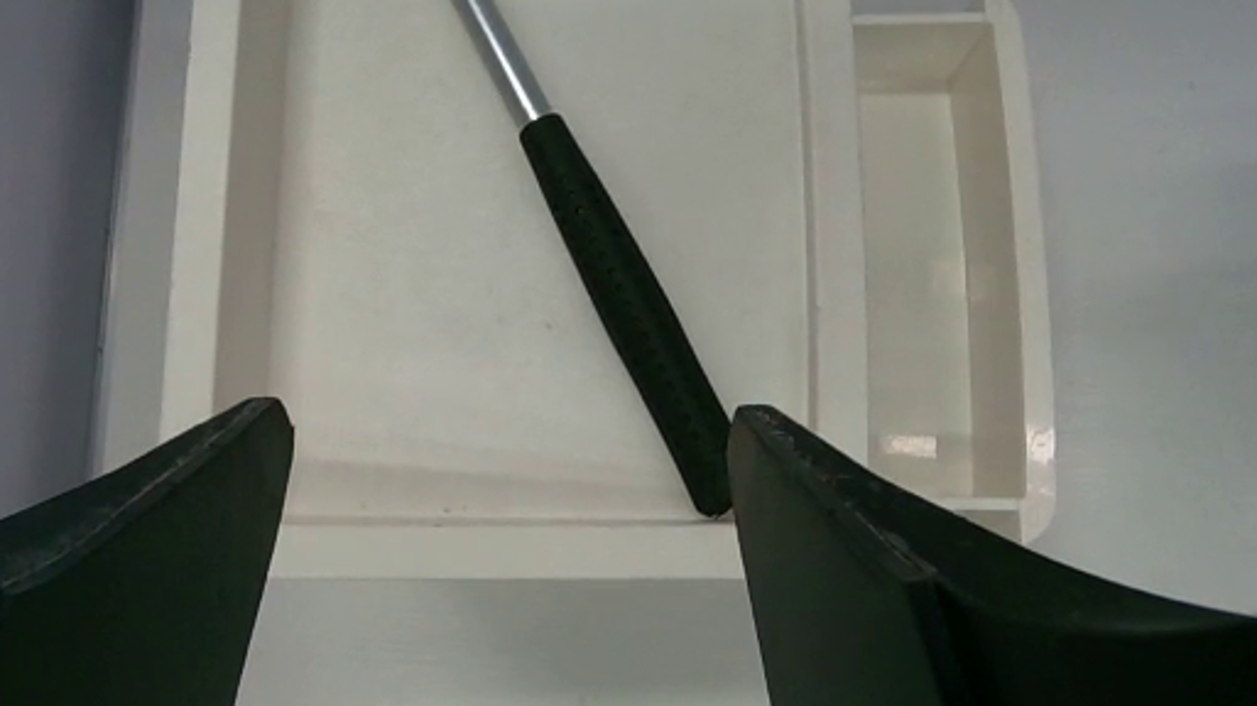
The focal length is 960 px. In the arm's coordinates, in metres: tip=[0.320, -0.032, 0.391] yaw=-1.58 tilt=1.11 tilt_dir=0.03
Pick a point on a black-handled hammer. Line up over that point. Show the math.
Black-handled hammer: at (613, 285)
Where the gripper would land: (551, 472)
Error right in the image ≈ 0.019 m
Error up in the image ≈ 0.052 m
Image right, in the arm's axes = (cos(yaw), sin(yaw)) = (cos(-1.58), sin(-1.58)) = (-0.009, -1.000)
Image up, in the arm's axes = (-sin(yaw), cos(yaw)) = (1.000, -0.009)
Move = error right · image right + error up · image up = 0.019 · (-0.009, -1.000) + 0.052 · (1.000, -0.009) = (0.052, -0.019) m
New position = tip + move = (0.320, -0.032) + (0.052, -0.019) = (0.372, -0.051) m
Distance to move = √(0.052² + (-0.019)²) = 0.055 m
Lined up already (within 0.02 m)? 0.055 ≥ 0.02, so no
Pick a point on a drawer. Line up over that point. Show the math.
Drawer: at (1030, 297)
Where the gripper would land: (551, 472)
Error right in the image ≈ 0.212 m
Error up in the image ≈ 0.089 m
Image right, in the arm's axes = (cos(yaw), sin(yaw)) = (cos(-1.58), sin(-1.58)) = (-0.009, -1.000)
Image up, in the arm's axes = (-sin(yaw), cos(yaw)) = (1.000, -0.009)
Move = error right · image right + error up · image up = 0.212 · (-0.009, -1.000) + 0.089 · (1.000, -0.009) = (0.087, -0.213) m
New position = tip + move = (0.320, -0.032) + (0.087, -0.213) = (0.407, -0.245) m
Distance to move = √(0.087² + (-0.213)²) = 0.230 m
Lined up already (within 0.02 m)? 0.230 ≥ 0.02, so no
